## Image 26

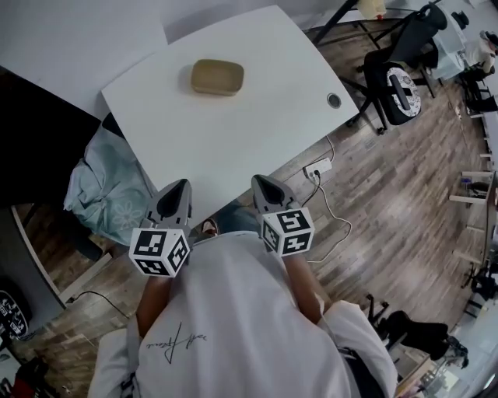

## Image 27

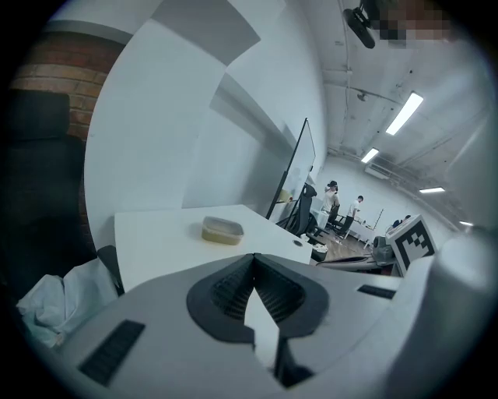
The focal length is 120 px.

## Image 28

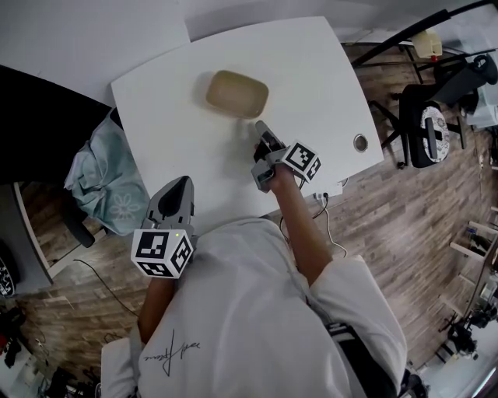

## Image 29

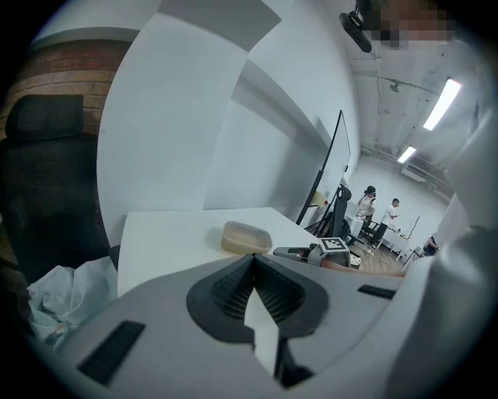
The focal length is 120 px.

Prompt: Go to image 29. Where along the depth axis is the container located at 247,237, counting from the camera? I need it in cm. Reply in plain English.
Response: About 34.7 centimetres from the camera.

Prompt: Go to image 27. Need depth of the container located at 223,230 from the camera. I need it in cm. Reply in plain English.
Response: I'd estimate 41.6 centimetres.

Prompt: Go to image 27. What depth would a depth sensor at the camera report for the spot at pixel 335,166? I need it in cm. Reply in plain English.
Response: Maybe 436.5 centimetres.

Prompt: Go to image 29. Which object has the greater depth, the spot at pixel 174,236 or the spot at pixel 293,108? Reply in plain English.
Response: It would be the spot at pixel 293,108.

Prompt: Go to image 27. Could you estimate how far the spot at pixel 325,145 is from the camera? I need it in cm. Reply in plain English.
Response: 341.5 centimetres.

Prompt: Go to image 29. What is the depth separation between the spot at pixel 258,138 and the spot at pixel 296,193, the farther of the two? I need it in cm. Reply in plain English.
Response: It's 66.1 centimetres deeper.

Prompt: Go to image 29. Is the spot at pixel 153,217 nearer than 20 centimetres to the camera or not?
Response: no

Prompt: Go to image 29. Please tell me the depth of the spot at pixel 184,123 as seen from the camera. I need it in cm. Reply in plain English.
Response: About 31.9 centimetres from the camera.

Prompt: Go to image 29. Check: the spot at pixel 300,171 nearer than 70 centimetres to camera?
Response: no

